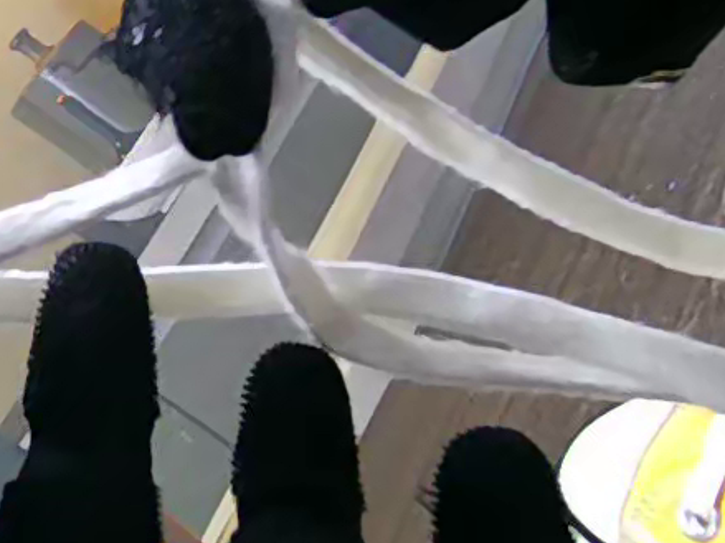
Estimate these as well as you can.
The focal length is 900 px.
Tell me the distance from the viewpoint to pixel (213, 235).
63.1 centimetres
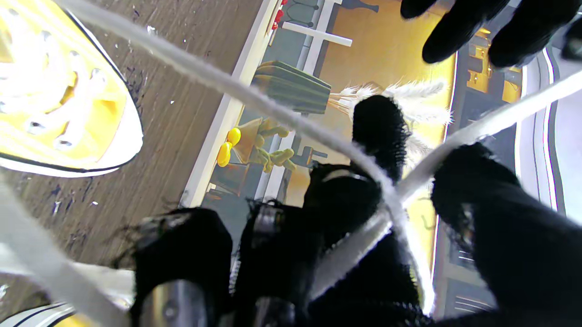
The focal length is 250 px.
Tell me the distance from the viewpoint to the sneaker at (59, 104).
11.9 centimetres
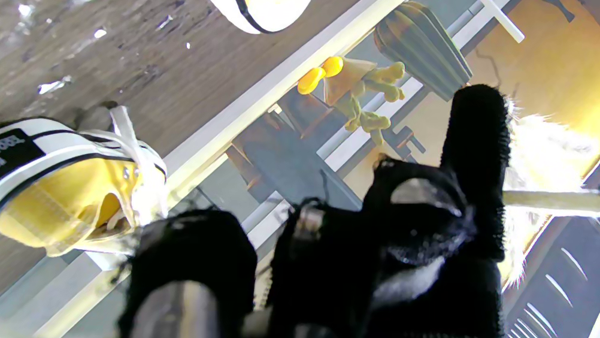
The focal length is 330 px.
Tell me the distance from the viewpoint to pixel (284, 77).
49.8 centimetres
